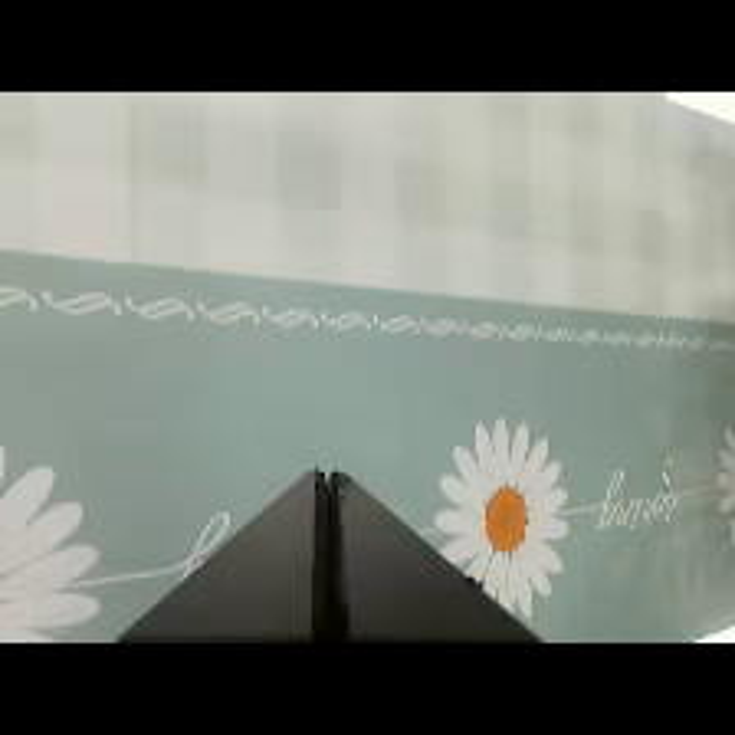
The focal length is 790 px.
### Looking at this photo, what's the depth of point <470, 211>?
~47.0 cm

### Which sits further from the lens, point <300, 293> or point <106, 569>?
point <300, 293>

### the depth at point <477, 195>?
~47.5 cm

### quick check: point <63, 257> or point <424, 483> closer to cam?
point <63, 257>

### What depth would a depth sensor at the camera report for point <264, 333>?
~37.8 cm

